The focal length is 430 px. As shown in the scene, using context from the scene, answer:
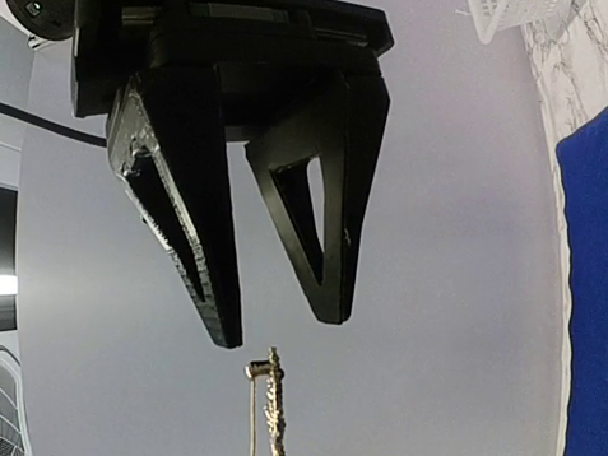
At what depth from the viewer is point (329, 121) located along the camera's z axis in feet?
0.42

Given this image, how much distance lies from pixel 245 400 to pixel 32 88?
75.0 cm

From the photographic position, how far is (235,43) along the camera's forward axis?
10.0 centimetres

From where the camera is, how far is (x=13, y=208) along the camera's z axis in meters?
2.10

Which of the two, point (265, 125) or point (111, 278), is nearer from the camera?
point (265, 125)

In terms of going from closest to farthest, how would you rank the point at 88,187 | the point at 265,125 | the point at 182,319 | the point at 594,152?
the point at 265,125, the point at 594,152, the point at 182,319, the point at 88,187

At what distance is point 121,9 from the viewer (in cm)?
9.1

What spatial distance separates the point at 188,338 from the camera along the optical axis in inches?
24.74

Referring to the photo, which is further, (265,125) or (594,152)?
(594,152)

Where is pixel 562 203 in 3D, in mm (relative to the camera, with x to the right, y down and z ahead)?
(352, -40, 514)

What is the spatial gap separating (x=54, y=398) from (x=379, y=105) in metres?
0.80

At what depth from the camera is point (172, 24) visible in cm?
9.2

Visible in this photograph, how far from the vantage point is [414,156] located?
607 millimetres

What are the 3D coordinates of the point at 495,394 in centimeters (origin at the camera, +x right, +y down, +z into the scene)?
(27.7, 23.2, 54.2)

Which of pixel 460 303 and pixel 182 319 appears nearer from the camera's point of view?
pixel 460 303

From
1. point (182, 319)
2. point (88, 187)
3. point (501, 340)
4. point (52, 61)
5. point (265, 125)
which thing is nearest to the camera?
point (265, 125)

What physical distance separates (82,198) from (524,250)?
2.374ft

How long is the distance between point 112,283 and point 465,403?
23.02 inches

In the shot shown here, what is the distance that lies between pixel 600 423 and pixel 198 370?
1.839 feet

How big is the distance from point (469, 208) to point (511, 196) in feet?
0.22

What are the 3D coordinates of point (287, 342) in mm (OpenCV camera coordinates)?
(-24, 165, 608)

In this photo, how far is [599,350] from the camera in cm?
39.7

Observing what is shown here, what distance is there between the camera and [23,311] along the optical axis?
2.272 feet
